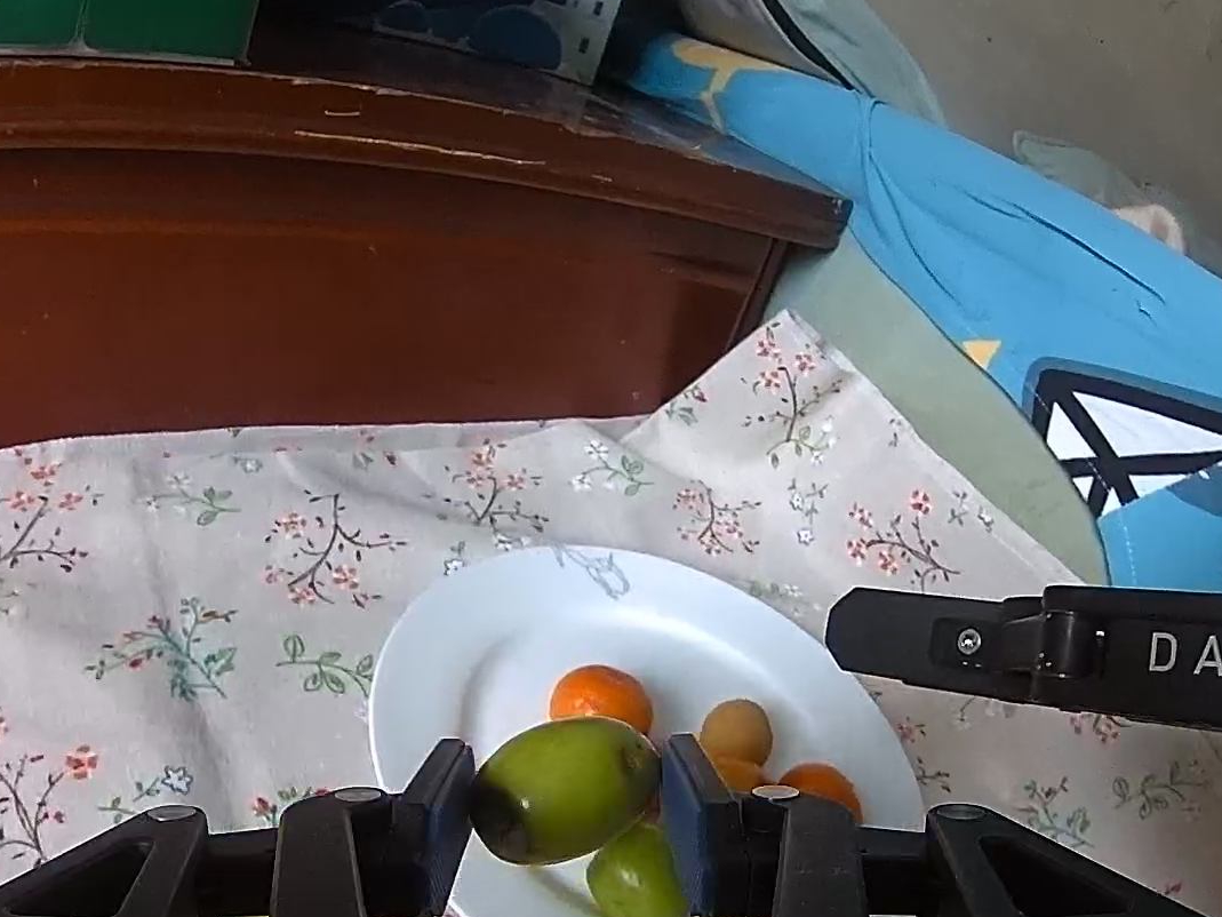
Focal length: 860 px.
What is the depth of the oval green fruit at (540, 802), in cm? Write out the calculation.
Physical size: about 3.3 cm
Endpoints: (485, 842), (638, 734)
Size in the image = sqrt((638 - 485)^2 + (842 - 734)^2) = 187 px
Depth = focal length * physical size / size in the image = 860 * 3.3 / 187 = 15.2 cm
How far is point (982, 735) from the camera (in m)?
0.351
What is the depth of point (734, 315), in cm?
44.3
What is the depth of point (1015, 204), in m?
0.327
